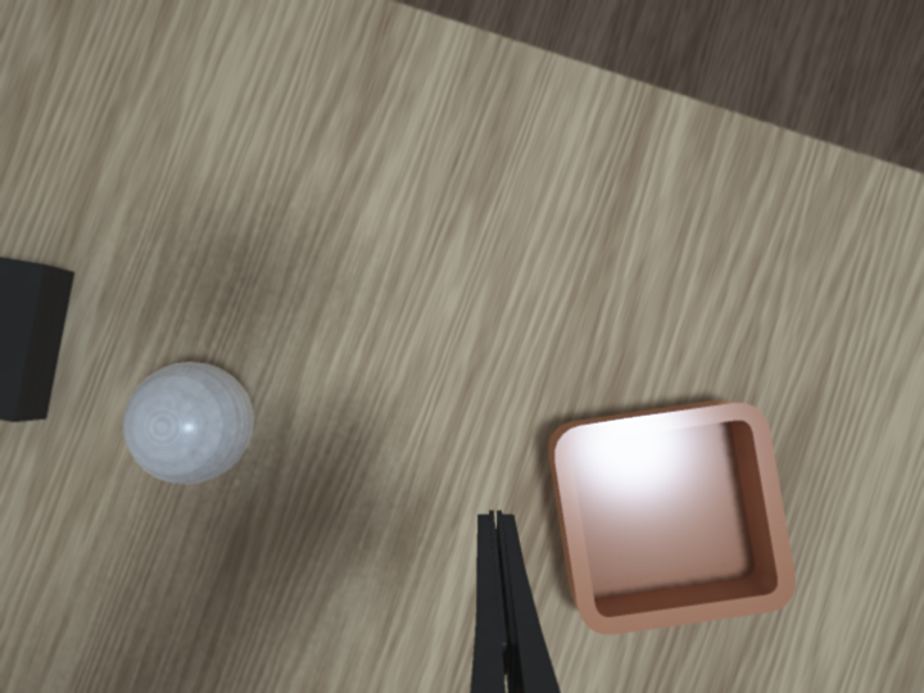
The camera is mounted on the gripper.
Question: Approach-axis distance from fingertips to point (x=753, y=352), please.
Answer: 7.2 inches.

Question: you're the gripper. is the ball at pixel (x=188, y=422) less than 5.1 inches from your fingertips?
Answer: No.

Question: Must the jaws be moved left so they line up with the block at pixel (x=30, y=335)?
Answer: Yes.

Question: What translation, sideways and vertical only, points the jaws at point (x=897, y=234)?
Answer: Right by 8.3 inches; up by 0.6 inches.

Question: How far ahead of the fingertips is the tray at pixel (x=671, y=516), measured along the gripper's pointing direction?
Answer: 5.9 inches.

Question: What planar move lines the claw up with point (x=171, y=189), no forward motion?
Answer: Left by 5.9 inches; up by 1.3 inches.

Question: gripper has to go left to reach the tray at pixel (x=671, y=516)?
Answer: No.

